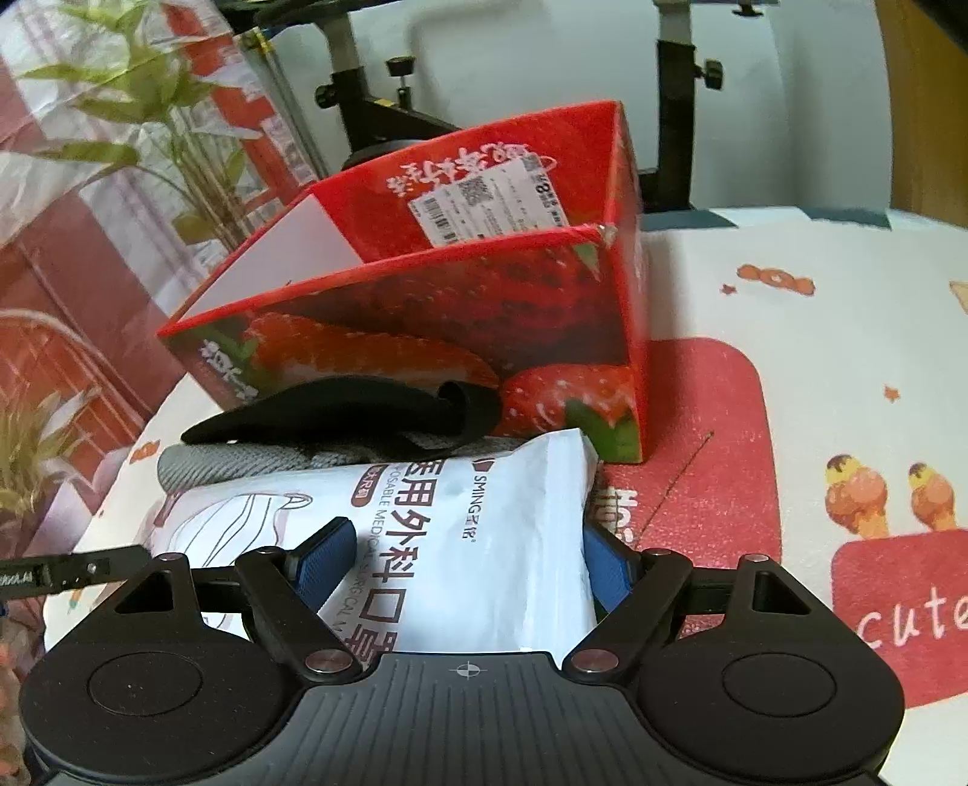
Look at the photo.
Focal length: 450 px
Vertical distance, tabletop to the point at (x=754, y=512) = 0.00 m.
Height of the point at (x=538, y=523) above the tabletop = 0.06 m.
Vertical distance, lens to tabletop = 0.19 m.
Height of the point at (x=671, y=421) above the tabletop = 0.00 m.
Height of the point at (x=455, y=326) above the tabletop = 0.09 m.
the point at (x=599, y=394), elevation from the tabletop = 0.05 m.
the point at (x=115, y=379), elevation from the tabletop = 0.08 m.
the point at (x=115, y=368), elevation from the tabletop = 0.09 m.
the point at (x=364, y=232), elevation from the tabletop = 0.06 m.
